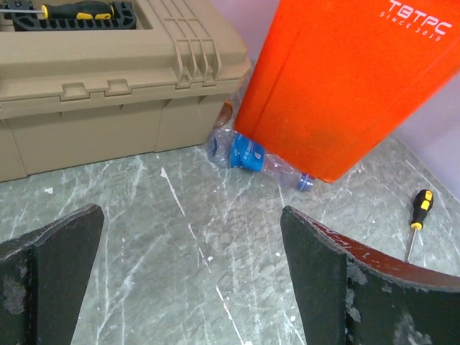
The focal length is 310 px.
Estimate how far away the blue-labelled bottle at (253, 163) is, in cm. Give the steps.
Real size ≈ 19.6 cm
Opposite edges: (209, 138), (300, 190)
Size in pixels = sqrt((300 - 209)^2 + (190 - 138)^2) = 105 px
Distance = focal length * real size / size in pixels = 310 * 19.6 / 105 = 57.9 cm
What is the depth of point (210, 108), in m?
0.49
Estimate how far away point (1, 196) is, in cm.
43.7
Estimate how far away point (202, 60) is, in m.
0.40
